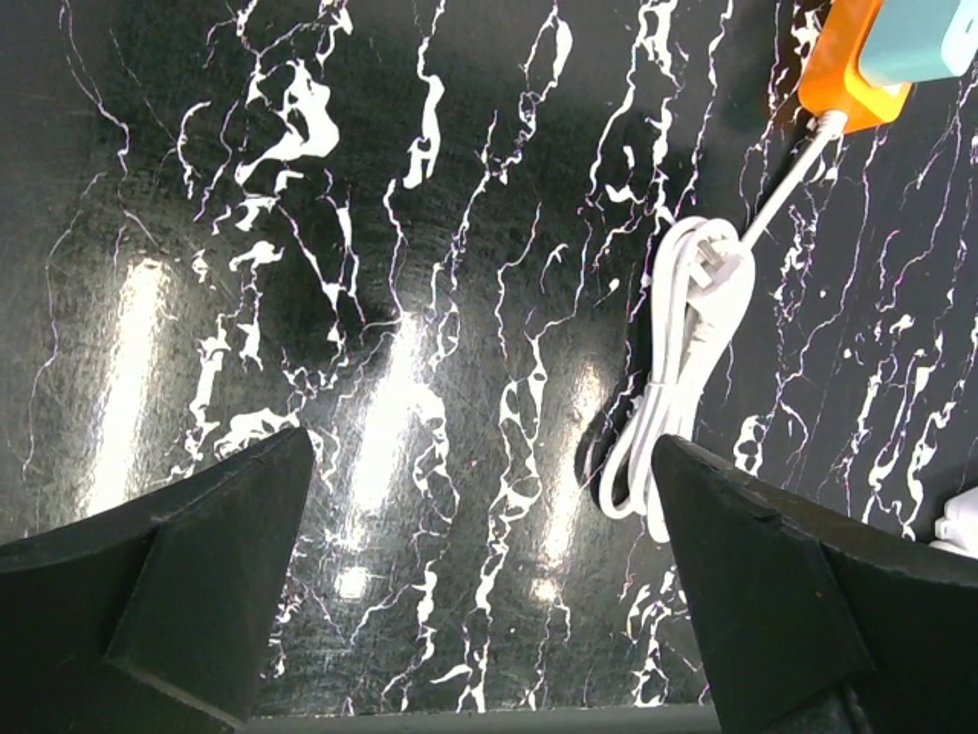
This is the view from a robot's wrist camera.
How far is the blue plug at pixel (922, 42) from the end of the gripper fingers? The blue plug at pixel (922, 42) sits 312 millimetres from the gripper's fingertips.
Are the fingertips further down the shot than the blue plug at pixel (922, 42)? Yes.
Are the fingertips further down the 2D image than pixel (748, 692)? No.
